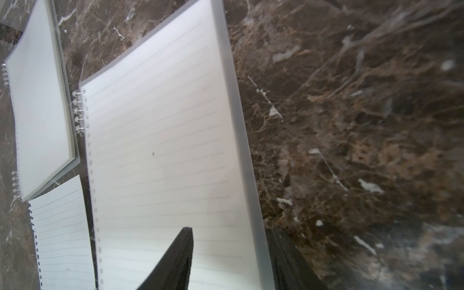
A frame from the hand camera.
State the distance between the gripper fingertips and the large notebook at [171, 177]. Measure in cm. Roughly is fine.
Roughly 7 centimetres
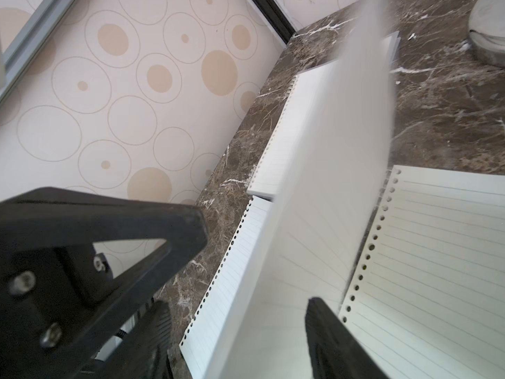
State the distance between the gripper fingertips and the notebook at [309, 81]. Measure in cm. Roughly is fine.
Roughly 43 centimetres
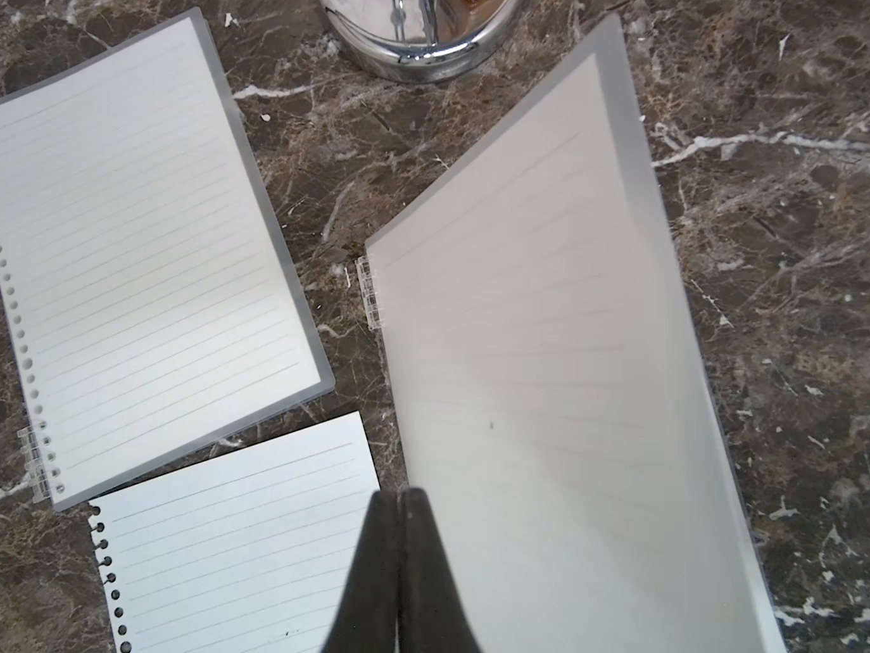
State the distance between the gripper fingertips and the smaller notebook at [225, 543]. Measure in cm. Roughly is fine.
Roughly 21 centimetres
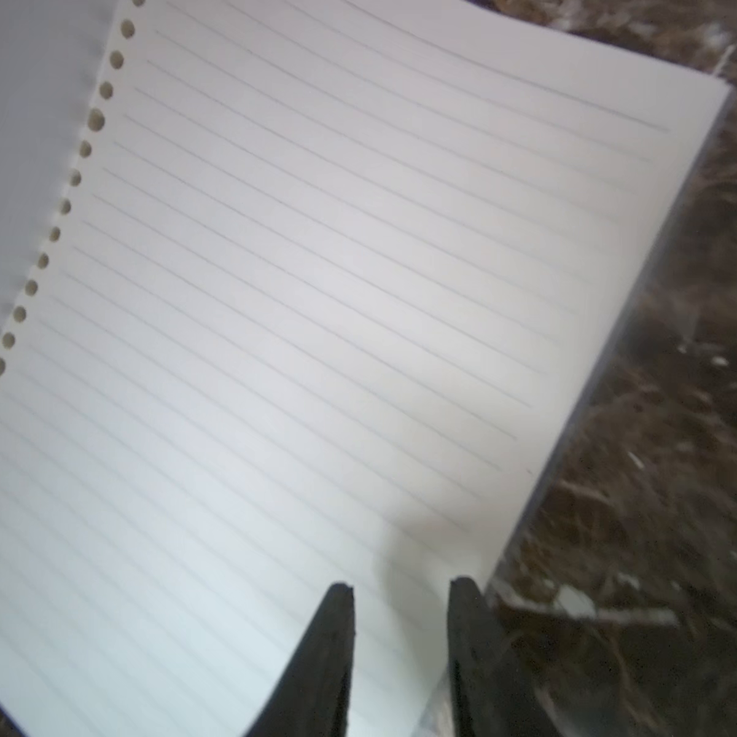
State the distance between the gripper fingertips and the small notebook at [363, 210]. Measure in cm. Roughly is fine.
Roughly 10 centimetres
